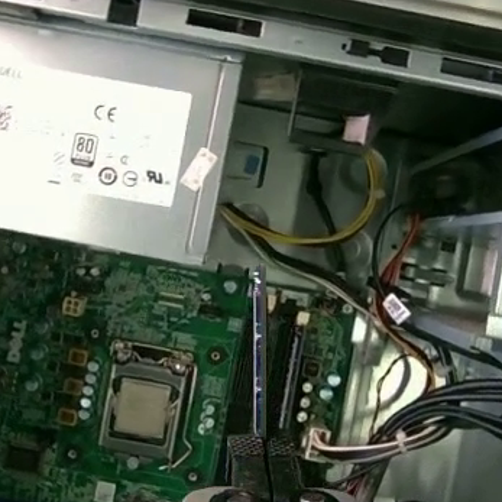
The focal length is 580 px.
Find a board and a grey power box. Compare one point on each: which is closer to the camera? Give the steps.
Board: at (84, 336), depth: about 35.0 cm
Grey power box: at (78, 135), depth: about 21.1 cm
Depths: 21.1 < 35.0
Answer: grey power box
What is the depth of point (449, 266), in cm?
35.6
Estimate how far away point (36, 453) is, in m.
0.34
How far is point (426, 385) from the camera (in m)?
0.34
